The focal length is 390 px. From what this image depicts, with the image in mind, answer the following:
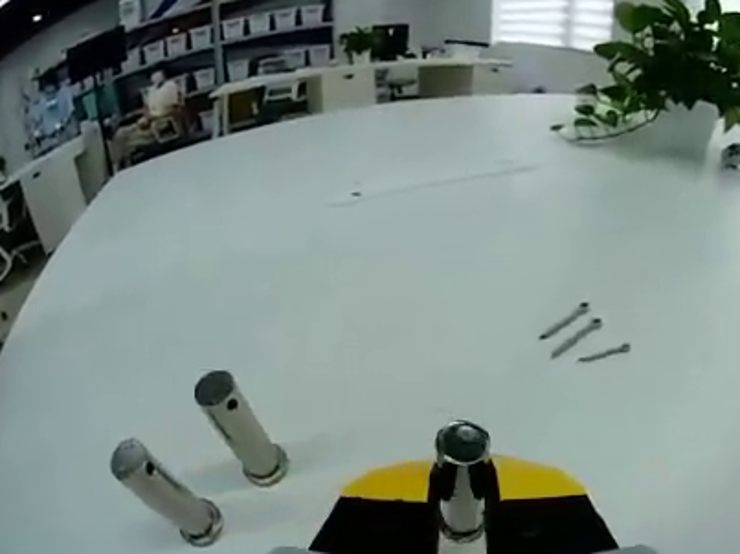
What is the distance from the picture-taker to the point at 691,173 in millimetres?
479

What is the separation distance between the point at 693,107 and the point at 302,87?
4187 millimetres

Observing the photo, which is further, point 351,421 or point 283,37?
point 283,37

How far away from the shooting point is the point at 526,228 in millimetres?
352

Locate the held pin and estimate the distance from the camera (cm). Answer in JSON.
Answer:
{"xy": [461, 452], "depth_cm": 9.8}

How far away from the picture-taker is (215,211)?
473 millimetres

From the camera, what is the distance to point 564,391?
194 millimetres

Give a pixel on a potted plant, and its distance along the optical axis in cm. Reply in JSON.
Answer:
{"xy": [680, 63], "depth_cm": 46.1}

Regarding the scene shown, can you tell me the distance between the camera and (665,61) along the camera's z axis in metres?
0.48

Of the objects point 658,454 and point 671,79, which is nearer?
point 658,454

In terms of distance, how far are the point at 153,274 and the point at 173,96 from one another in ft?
13.10

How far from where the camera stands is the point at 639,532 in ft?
0.38

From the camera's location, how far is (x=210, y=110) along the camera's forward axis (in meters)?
4.29

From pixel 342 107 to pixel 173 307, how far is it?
8.792 ft

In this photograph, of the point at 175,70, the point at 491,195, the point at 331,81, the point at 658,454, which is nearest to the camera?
the point at 658,454

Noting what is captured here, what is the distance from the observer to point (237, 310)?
29.6cm

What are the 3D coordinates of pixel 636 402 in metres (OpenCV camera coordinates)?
(0.150, 0.074, 0.176)

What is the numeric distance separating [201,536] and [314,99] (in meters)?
3.33

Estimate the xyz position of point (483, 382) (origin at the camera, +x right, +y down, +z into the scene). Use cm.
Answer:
(6.4, 6.1, 21.1)
